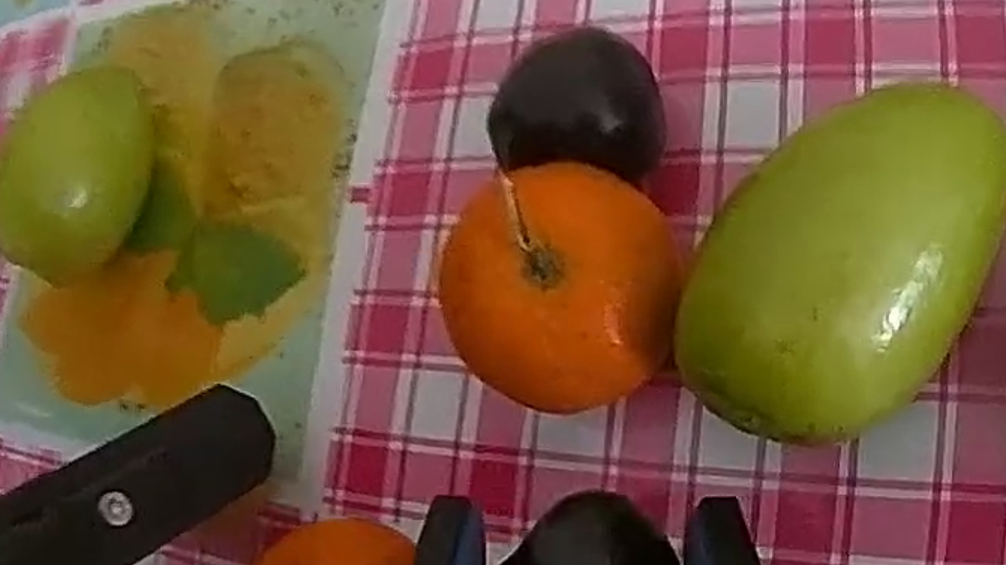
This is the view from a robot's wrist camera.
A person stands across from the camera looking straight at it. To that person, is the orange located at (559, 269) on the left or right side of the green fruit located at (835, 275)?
right
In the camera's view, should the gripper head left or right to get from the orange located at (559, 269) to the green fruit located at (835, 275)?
right
